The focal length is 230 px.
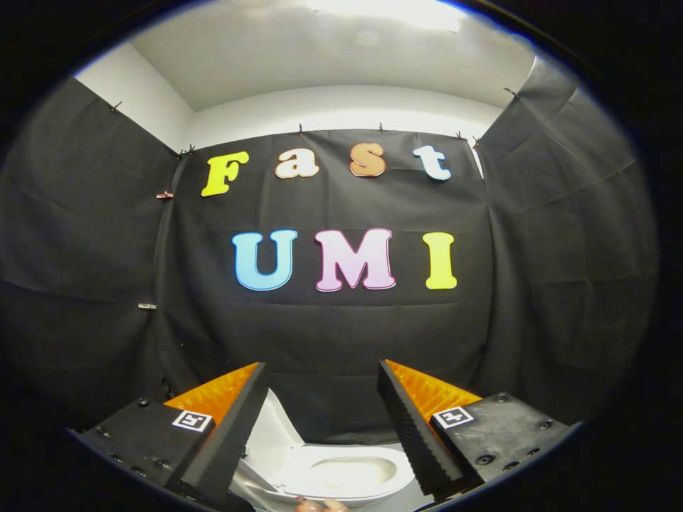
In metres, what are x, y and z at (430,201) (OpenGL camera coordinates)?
(0.487, 0.340, -1.174)

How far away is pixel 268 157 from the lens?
139.3cm

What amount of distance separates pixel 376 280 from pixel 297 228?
49.0 centimetres

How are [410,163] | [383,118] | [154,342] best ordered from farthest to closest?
1. [383,118]
2. [410,163]
3. [154,342]

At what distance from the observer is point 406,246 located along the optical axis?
108.7cm

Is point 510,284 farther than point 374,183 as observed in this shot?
No

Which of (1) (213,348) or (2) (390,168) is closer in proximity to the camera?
(1) (213,348)

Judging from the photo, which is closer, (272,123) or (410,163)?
(410,163)

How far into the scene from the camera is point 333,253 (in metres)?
1.09

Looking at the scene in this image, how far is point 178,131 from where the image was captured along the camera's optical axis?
1605mm

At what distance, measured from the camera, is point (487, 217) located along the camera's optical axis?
3.632 ft

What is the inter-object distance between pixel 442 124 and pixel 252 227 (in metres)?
1.75

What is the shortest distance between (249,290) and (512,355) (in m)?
1.32

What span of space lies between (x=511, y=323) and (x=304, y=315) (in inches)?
38.98

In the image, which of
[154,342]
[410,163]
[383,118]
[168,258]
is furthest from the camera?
[383,118]

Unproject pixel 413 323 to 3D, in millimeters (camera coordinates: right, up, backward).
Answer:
(322, -338, -964)

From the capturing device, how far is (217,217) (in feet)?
3.97

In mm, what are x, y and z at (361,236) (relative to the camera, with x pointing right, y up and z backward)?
(95, 109, -1122)

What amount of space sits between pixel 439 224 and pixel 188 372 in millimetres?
1635

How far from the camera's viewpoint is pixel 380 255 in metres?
1.08

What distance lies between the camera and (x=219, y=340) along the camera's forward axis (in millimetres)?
958

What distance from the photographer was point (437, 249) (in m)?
1.07

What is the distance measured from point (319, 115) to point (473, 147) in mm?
1236
